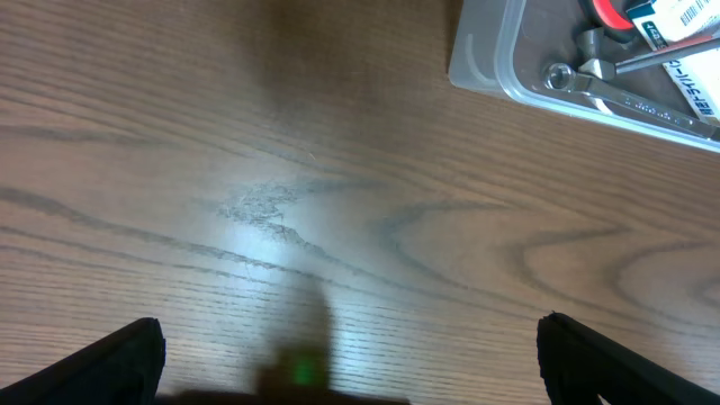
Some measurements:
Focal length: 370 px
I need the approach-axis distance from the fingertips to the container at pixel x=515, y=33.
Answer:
10 centimeters
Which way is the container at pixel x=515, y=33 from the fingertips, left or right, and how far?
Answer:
right 7 centimeters
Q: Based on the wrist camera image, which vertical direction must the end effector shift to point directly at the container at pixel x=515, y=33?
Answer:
up
